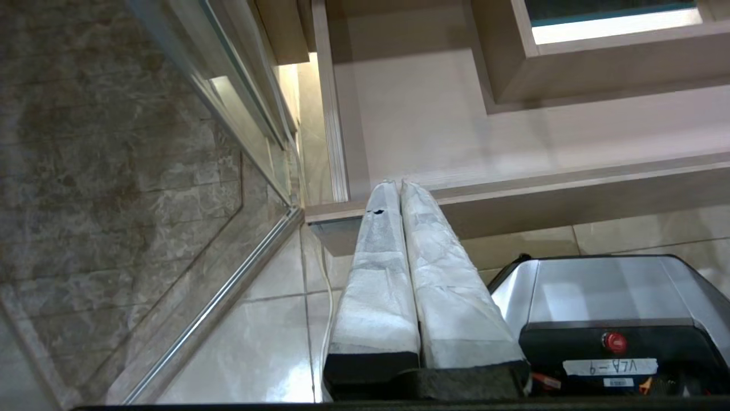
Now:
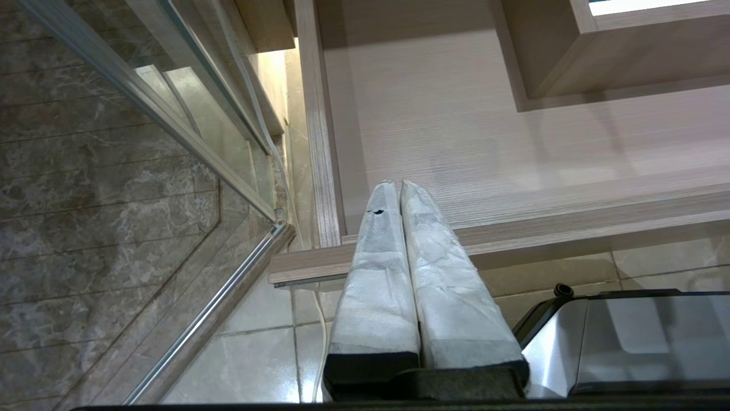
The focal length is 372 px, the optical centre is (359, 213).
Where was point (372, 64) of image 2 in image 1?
[372, 76]
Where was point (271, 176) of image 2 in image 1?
[286, 168]
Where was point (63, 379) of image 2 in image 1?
[112, 335]
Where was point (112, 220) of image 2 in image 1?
[151, 205]
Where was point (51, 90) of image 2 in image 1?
[95, 94]
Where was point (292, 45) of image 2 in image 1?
[306, 59]
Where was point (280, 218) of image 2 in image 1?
[294, 203]
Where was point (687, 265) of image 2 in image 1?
[637, 245]
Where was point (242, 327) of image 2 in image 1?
[261, 295]
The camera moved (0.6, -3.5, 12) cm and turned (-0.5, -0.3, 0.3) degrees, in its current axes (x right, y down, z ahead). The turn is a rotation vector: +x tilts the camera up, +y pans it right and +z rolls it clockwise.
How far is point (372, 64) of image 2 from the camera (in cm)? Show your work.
In image 1: (372, 76)
Lens distortion: small
With the camera's turn undone = (372, 76) rotated by (0.5, 0.3, -0.3) degrees = (373, 72)
Parallax in y = 72 - 64 = 8 px, too small to triangulate
Depth by eye ~ 47.3 cm
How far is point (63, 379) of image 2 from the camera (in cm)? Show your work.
In image 1: (112, 335)
Lens distortion: small
With the camera's turn undone = (112, 335) rotated by (0.5, 0.3, -0.3) degrees = (116, 332)
Parallax in x = 116 - 63 = 53 px
Pixels from centre = 116 - 359 = -243 px
Depth = (focal length * move right - pixels from centre * move ahead) / parallax = (372 * 0.6 - (-243) * 12) / 53 = (223.2 - (-2916)) / 53 = 3139.2 / 53 = 59.2 cm
